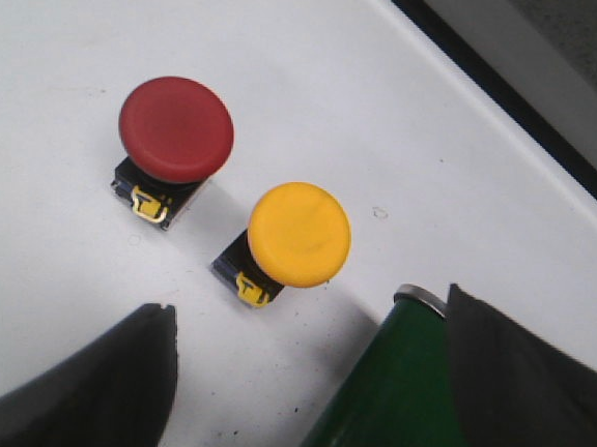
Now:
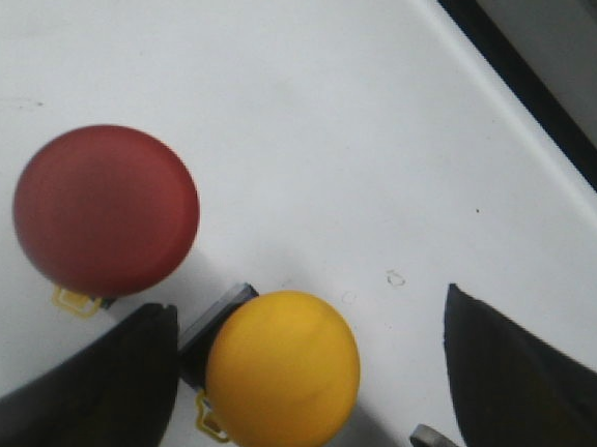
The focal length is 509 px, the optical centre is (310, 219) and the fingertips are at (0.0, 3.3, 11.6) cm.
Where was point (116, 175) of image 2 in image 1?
[183, 107]
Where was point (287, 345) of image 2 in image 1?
[298, 213]
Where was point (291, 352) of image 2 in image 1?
[301, 217]
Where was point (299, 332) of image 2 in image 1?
[305, 205]
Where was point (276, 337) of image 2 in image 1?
[290, 208]
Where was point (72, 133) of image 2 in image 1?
[151, 80]
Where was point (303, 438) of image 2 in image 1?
[310, 273]
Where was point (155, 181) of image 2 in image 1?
[207, 113]
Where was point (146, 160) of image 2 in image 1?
[201, 99]
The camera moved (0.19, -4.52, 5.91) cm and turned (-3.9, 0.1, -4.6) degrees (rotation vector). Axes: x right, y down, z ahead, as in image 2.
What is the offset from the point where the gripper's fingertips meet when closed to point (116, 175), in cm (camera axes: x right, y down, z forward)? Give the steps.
Match in image 1: (183, 107)
Lens distortion: small
With the camera's turn undone = (183, 107) rotated by (3.9, -0.1, 4.6) degrees = (191, 60)
Shift in y = 60 − 175 = -115 px
Pixels from centre = 60 − 219 = -159 px
Depth = (focal length × move down − pixels from centre × move ahead) ÷ shift = (509 × (-4.52) − (-159) × 5.91) ÷ (-115) = (-2300.68 − (-939.69)) ÷ (-115) = -1360.99 ÷ (-115) = 11.8 cm
Right of the camera = (x − centre x) × depth ÷ focal length = (116 − 310) × 11.8 ÷ 509 = -4.5 cm
Down from the camera = (y − centre y) × depth ÷ focal length = (175 − 219) × 11.8 ÷ 509 = -1.0 cm
Offset = (right, down, depth) − fingertips = (-4.5, -1.0, 11.8) − (0.0, 3.3, 11.6) = (-4.5, -4.3, 0.2) cm
Between the fingers? no
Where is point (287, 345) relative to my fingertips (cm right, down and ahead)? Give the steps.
Match in image 1: (298, 213)
Lens distortion: small
With the camera's turn undone = (298, 213) rotated by (3.9, -0.1, 4.6) degrees = (299, 177)
Shift in y = 177 − 345 = -168 px
Pixels from centre = 177 − 219 = -42 px
Depth = (focal length × move down − pixels from centre × move ahead) ÷ shift = (509 × (-4.52) − (-42) × 5.91) ÷ (-168) = (-2300.68 − (-248.22)) ÷ (-168) = -2052.46 ÷ (-168) = 12.2 cm
Right of the camera = (x − centre x) × depth ÷ focal length = (287 − 310) × 12.2 ÷ 509 = -0.6 cm
Down from the camera = (y − centre y) × depth ÷ focal length = (345 − 219) × 12.2 ÷ 509 = 3.0 cm
Offset = (right, down, depth) − fingertips = (-0.6, 3.0, 12.2) − (0.0, 3.3, 11.6) = (-0.6, -0.3, 0.6) cm
Between the fingers? maybe
